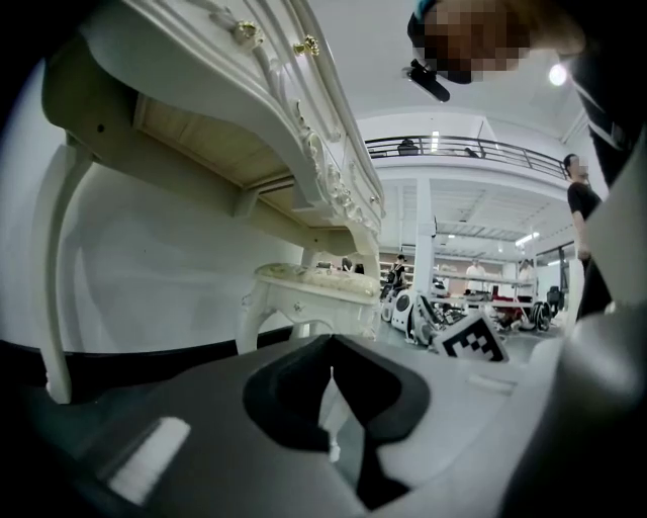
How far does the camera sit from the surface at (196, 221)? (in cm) I'd estimate 35.5 cm.
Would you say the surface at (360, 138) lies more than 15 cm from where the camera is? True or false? True.
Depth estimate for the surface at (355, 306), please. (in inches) About 9.3 in.
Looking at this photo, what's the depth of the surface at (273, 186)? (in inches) That's 13.8 in.
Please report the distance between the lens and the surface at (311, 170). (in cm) The depth is 18.1 cm.
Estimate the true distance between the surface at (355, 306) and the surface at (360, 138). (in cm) ~37.1 cm
